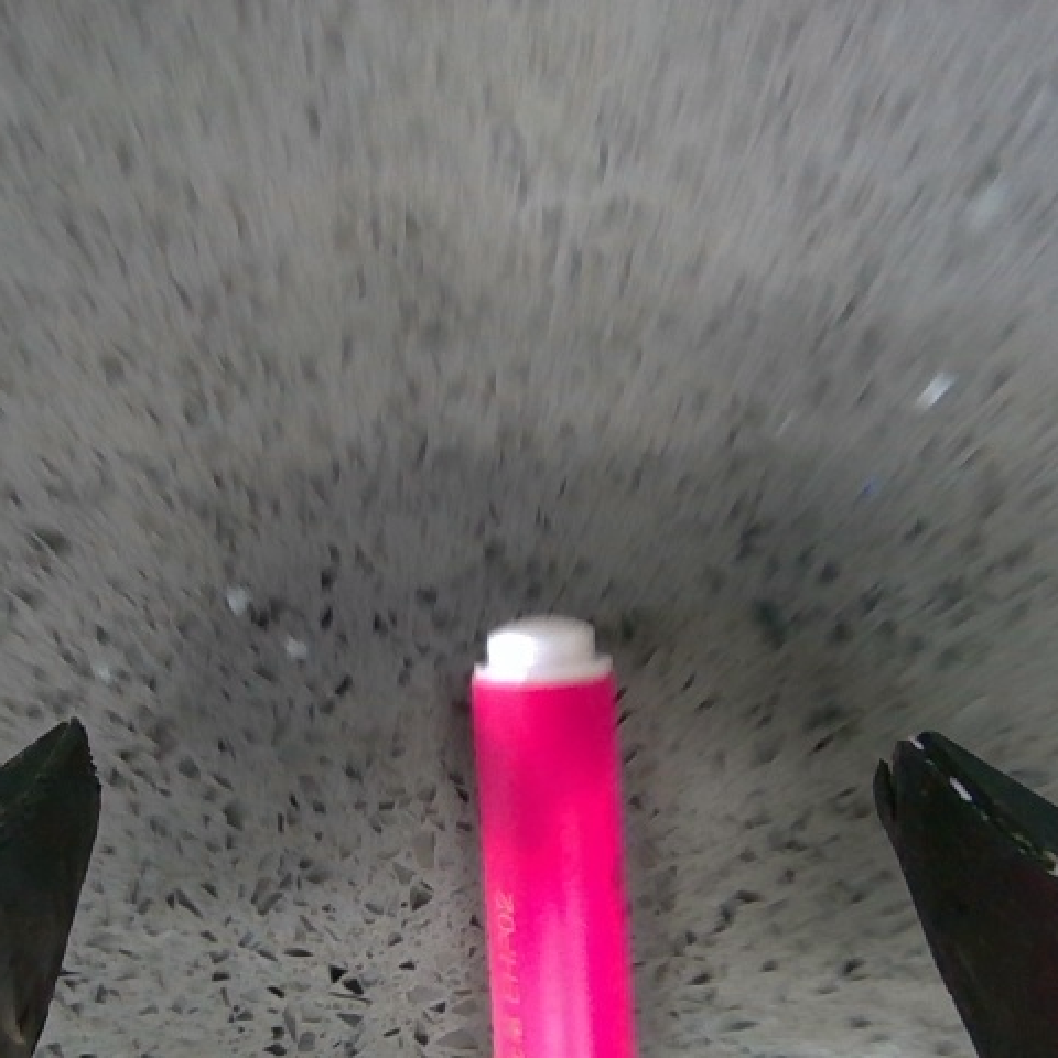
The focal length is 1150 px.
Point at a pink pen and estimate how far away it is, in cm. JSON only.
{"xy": [552, 860], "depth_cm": 10.7}
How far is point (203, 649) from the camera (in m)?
0.122
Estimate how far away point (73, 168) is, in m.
0.121
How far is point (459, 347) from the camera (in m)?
0.119
